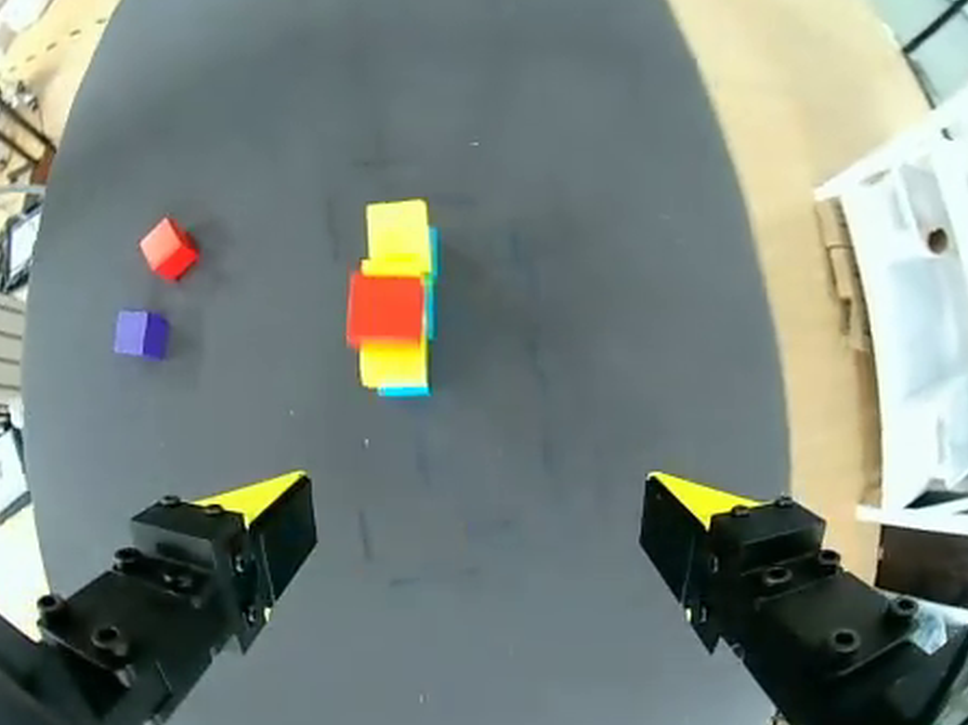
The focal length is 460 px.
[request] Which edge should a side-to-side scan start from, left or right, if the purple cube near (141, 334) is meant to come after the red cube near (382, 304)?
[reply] right
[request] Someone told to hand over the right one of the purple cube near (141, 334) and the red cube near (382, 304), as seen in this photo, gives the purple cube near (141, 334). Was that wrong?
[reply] yes
